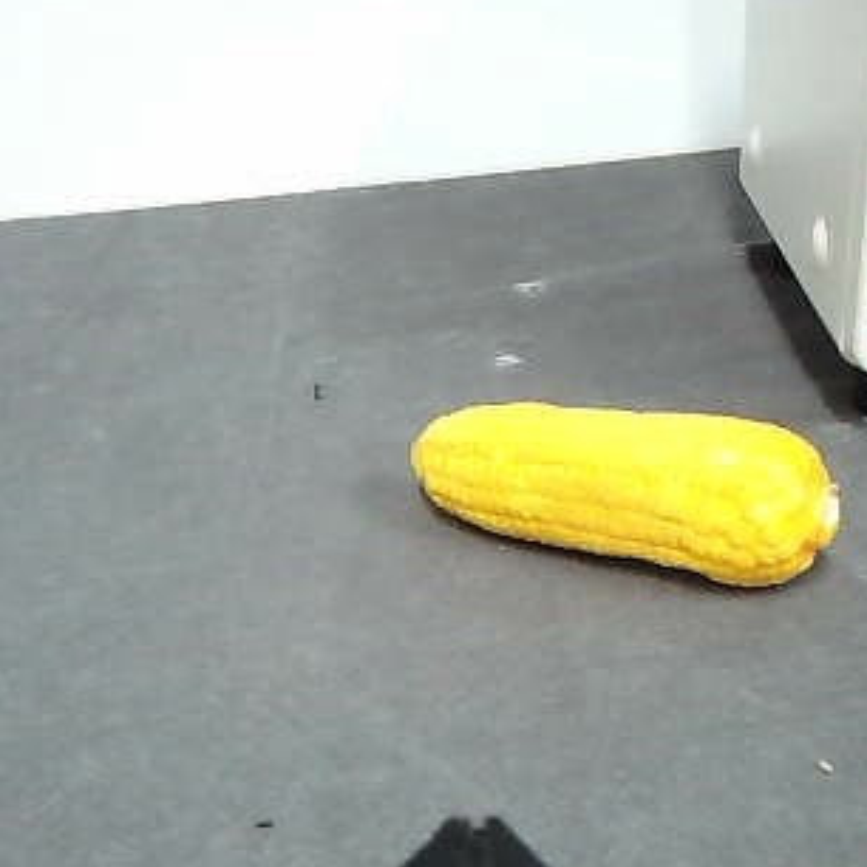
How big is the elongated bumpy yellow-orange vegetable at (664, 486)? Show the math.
Actual size ≈ 13.0 cm
Edges: (420, 438), (837, 521)
Apparent size = √((837 - 420)² + (521 - 438)²) = 425 px
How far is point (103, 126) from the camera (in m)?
0.69
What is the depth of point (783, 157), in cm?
48.5
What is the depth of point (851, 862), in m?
0.28
